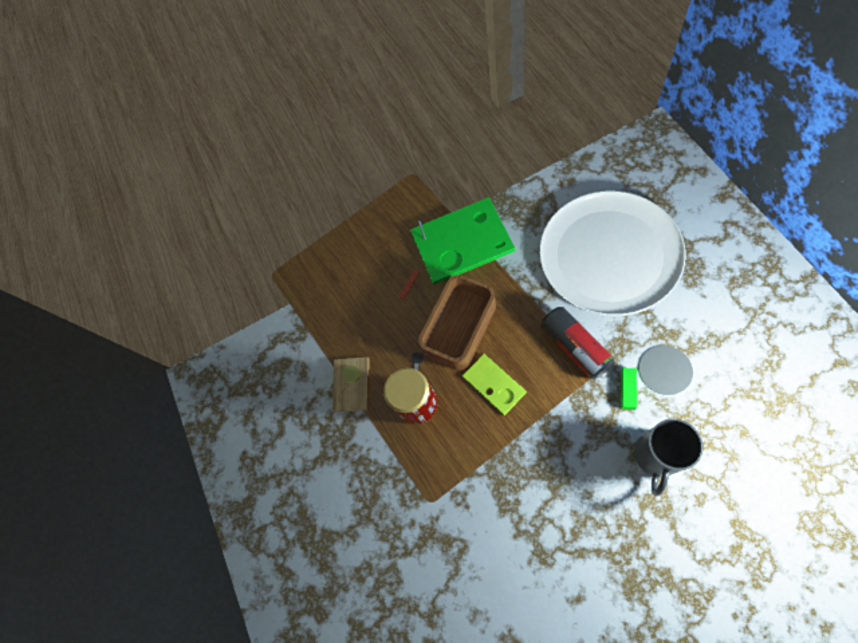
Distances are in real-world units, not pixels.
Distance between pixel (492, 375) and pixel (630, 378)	23cm
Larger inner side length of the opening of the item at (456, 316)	14cm
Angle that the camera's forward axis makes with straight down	23 degrees
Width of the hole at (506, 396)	3cm
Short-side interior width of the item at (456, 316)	8cm
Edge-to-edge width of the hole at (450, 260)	4cm
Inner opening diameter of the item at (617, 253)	25cm
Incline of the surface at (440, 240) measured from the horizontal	0 degrees
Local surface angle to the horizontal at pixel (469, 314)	0 degrees
